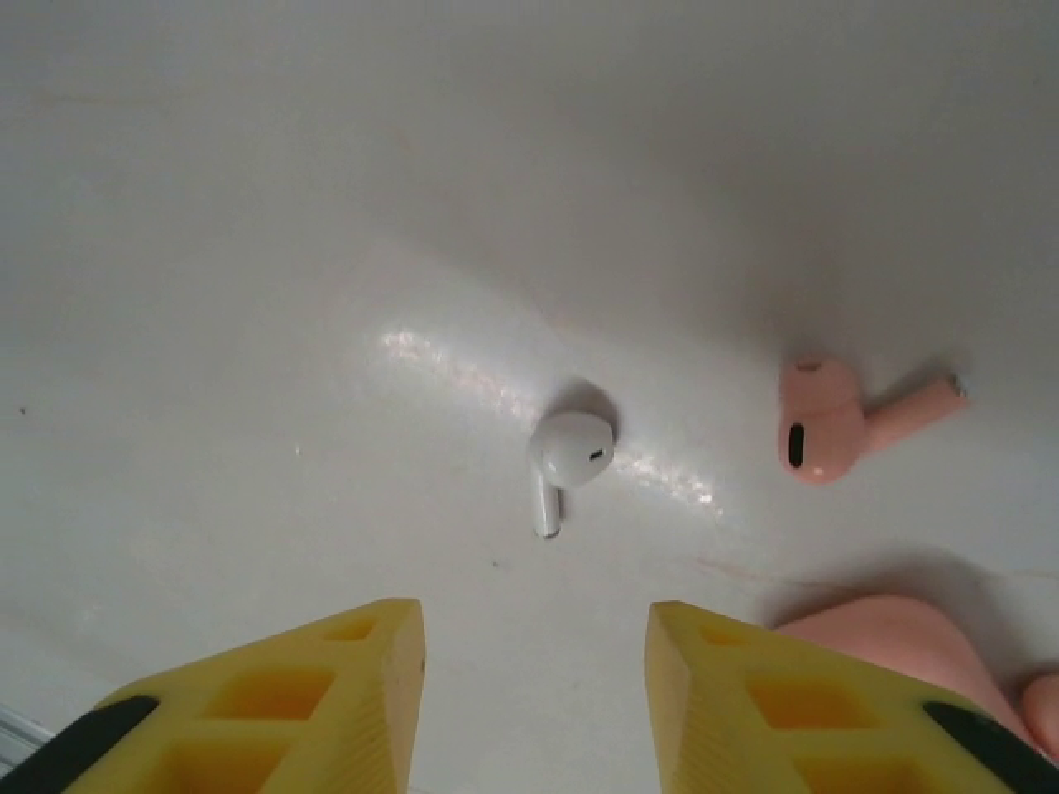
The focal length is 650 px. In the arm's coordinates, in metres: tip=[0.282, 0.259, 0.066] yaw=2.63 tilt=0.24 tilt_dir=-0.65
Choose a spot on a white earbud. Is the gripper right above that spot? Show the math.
White earbud: pixel (566, 455)
Where the gripper would land: (584, 476)
Error right in the picture ≈ -0.004 m
Error up in the picture ≈ 0.005 m
Picture right, in the arm's axes = (cos(yaw), sin(yaw)) = (cos(2.63), sin(2.63)) = (-0.872, 0.490)
Picture up, in the arm's axes = (-sin(yaw), cos(yaw)) = (-0.490, -0.872)
Move = error right × picture right + error up × picture up = -0.004 × (-0.872, 0.490) + 0.005 × (-0.490, -0.872) = (0.001, -0.006) m
Target = tip + move = (0.282, 0.259) + (0.001, -0.006) = (0.283, 0.253) m
Distance to move = √(0.001² + (-0.006)²) = 0.006 m
Lined up (within 0.02 m)? 0.006 < 0.02, so yes
